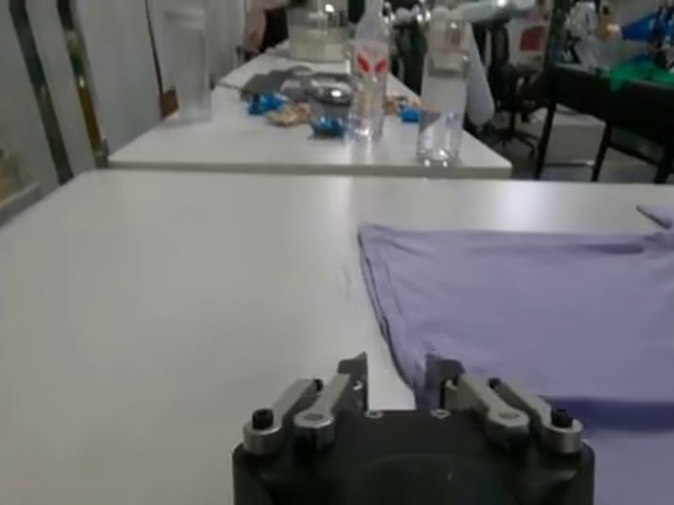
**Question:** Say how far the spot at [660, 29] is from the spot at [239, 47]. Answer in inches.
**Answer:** ~192.5in

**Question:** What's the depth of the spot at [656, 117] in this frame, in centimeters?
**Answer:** ~206.3cm

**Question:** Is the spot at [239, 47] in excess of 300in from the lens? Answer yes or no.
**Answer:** no

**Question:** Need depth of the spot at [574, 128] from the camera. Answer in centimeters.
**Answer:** ~429.7cm

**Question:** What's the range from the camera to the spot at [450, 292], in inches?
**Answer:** ~14.0in

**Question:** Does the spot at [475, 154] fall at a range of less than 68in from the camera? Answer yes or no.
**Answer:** yes

